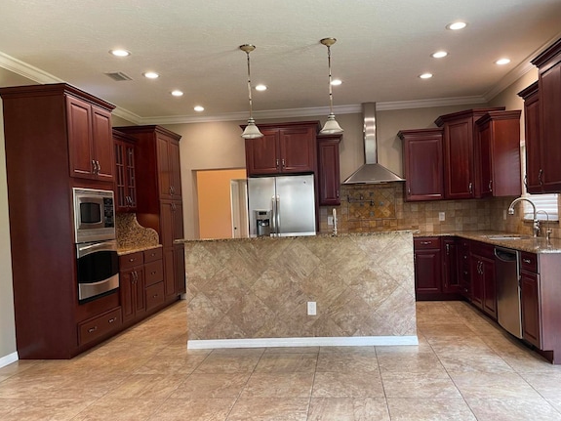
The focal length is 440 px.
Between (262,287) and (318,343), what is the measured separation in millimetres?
750

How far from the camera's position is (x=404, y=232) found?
4029 millimetres

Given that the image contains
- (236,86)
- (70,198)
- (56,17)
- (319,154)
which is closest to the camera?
(56,17)

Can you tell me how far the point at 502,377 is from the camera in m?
3.17

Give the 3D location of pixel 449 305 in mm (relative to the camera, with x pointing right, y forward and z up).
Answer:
(2214, 5662, -1242)

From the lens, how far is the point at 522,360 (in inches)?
138

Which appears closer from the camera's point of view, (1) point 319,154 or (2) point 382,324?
(2) point 382,324

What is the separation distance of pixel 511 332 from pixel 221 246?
111 inches

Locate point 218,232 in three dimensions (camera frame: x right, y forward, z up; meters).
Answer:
(-1.30, 9.14, -0.47)

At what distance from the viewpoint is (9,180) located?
13.3 feet

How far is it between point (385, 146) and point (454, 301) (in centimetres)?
245

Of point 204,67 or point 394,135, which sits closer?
point 204,67

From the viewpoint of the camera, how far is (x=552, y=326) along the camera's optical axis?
337 centimetres

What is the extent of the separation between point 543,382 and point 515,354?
2.09ft

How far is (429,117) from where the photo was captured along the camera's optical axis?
655cm

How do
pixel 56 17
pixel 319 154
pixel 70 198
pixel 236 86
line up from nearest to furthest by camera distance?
pixel 56 17
pixel 70 198
pixel 236 86
pixel 319 154

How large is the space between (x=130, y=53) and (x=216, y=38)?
897 millimetres

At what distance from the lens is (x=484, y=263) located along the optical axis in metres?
4.68

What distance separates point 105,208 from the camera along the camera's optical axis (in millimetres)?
4575

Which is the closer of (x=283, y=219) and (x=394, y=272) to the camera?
(x=394, y=272)

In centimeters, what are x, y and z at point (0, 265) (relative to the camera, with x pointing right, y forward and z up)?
(-251, 395, -49)

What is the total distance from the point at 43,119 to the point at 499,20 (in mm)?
4105

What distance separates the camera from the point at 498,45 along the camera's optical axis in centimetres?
429
